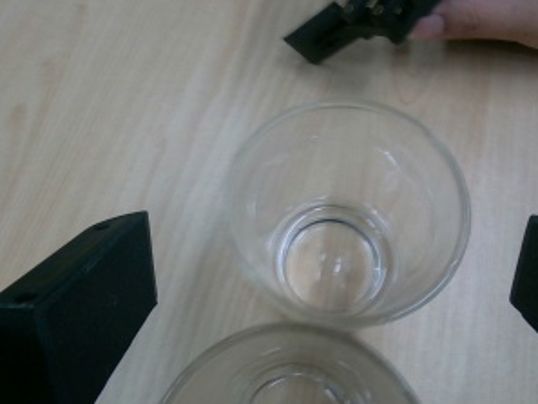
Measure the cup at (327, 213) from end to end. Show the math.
Real size ≈ 12.6 cm
Edges: (227, 213), (468, 213)
Size in pixels = 468 - 227 = 241 px
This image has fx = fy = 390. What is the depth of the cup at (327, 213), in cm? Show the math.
Distance = focal length * real size / size in pixels = 390 * 12.6 / 241 = 20.4 cm
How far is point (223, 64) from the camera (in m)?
0.241
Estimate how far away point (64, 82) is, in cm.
24.0
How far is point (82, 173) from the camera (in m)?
0.217
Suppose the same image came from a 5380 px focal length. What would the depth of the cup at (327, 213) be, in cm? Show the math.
Distance = focal length * real size / size in pixels = 5380 * 12.6 / 241 = 281.3 cm
